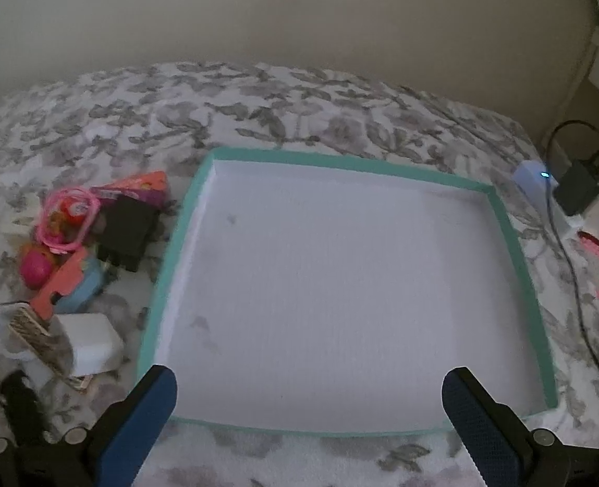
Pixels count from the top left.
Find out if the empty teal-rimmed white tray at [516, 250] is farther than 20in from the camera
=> No.
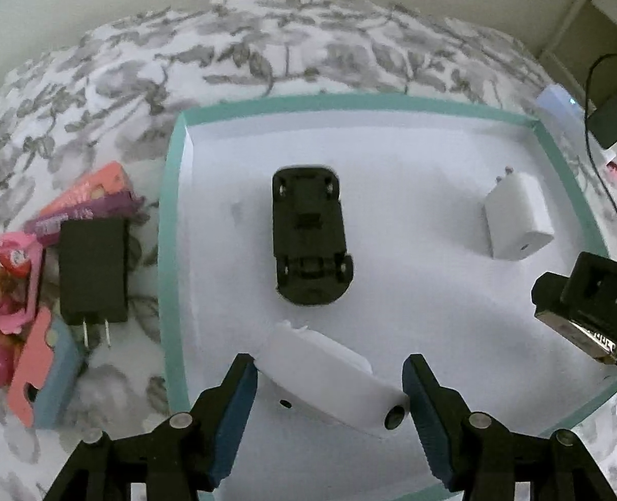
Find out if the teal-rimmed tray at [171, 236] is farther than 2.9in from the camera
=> Yes.
